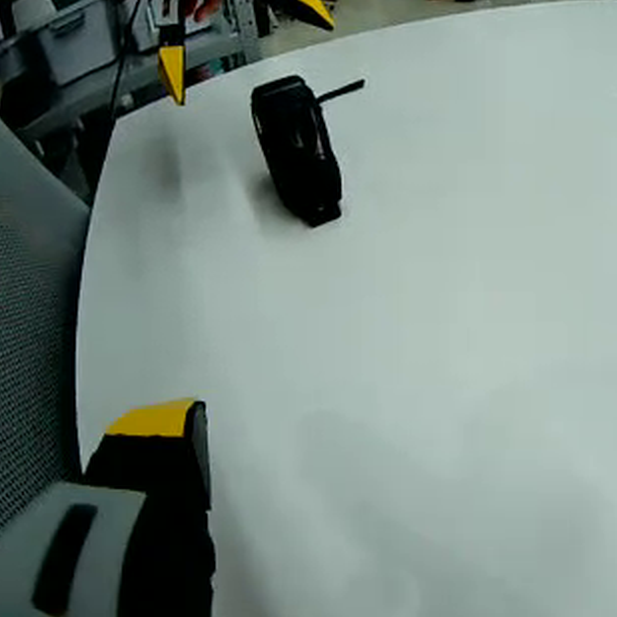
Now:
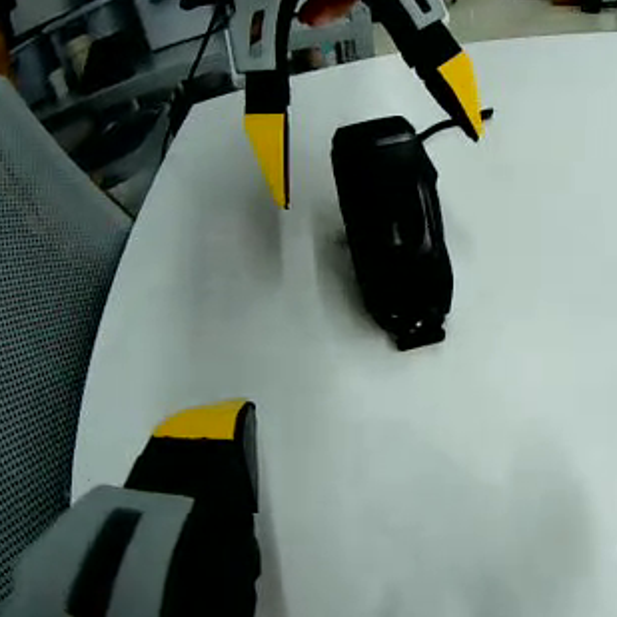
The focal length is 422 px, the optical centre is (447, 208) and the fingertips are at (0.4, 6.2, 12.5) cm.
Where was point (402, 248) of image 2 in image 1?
[303, 151]
